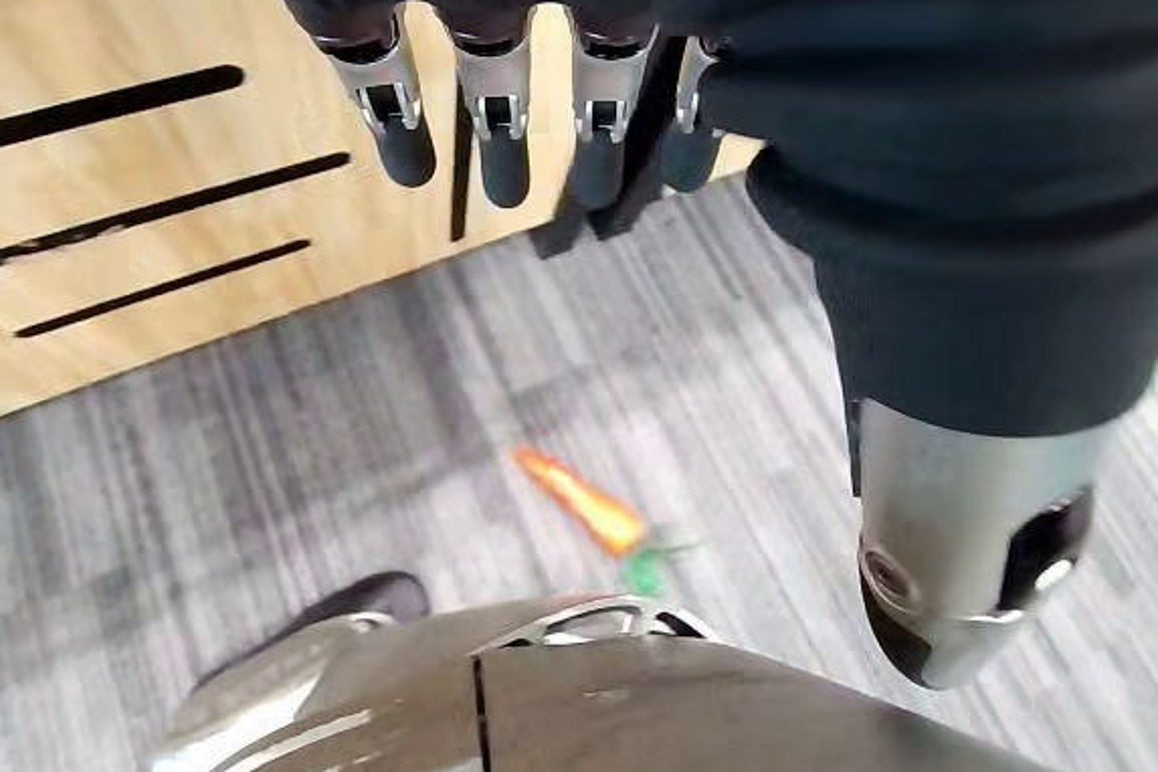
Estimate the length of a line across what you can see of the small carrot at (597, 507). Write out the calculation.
Physical size: about 14.2 cm
Endpoints: (536, 451), (637, 545)
Size in the image = sqrt((637 - 536)^2 + (545 - 451)^2) = 138 px
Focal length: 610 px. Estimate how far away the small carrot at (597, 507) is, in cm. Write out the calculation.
Distance from the camera = focal length * physical size / size in the image = 610 * 14.2 / 138 = 62.8 cm
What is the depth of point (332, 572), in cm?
58.2
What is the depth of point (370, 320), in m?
0.669
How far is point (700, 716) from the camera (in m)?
0.129
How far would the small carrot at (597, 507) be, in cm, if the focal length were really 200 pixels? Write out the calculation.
Distance from the camera = focal length * physical size / size in the image = 200 * 14.2 / 138 = 20.6 cm
